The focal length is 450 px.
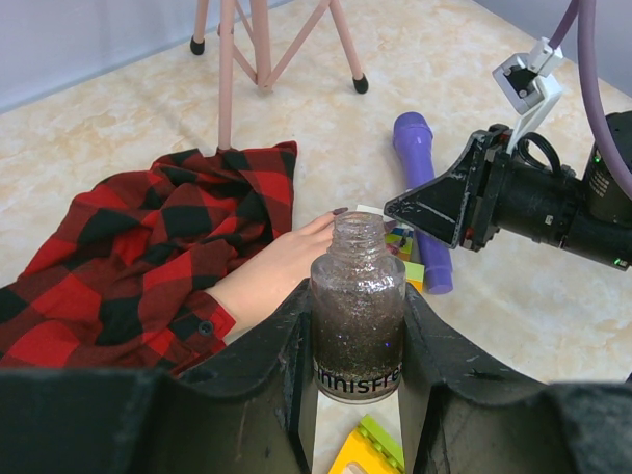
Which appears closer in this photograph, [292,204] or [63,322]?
[63,322]

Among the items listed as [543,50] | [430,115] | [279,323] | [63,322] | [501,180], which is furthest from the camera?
[430,115]

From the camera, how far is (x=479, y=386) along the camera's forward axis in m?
0.07

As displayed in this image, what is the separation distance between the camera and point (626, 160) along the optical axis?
0.25m

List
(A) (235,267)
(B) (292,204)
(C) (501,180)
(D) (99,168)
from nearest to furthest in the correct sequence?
(C) (501,180), (A) (235,267), (B) (292,204), (D) (99,168)

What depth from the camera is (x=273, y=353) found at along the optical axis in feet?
0.28

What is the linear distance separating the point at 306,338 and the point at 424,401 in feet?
0.12

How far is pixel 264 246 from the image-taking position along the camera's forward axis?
449 millimetres

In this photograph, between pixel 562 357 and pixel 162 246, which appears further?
pixel 562 357

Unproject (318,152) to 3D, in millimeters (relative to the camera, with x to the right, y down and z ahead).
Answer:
(4, -106, 564)

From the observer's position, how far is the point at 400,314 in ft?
0.36

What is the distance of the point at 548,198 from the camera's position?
0.32m

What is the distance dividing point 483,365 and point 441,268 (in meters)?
0.38

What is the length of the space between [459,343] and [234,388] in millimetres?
48

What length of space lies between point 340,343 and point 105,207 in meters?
0.37

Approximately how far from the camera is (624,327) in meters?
0.44

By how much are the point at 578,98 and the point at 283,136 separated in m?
0.45

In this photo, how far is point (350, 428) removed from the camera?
38.8 cm

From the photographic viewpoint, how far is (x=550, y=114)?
2.027ft

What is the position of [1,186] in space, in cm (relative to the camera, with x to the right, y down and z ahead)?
(-34.3, -5.5, 52.0)

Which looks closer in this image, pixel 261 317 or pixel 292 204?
pixel 261 317

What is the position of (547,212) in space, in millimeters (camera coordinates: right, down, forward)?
(175, -19, 324)

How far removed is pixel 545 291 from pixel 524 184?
18.9 cm
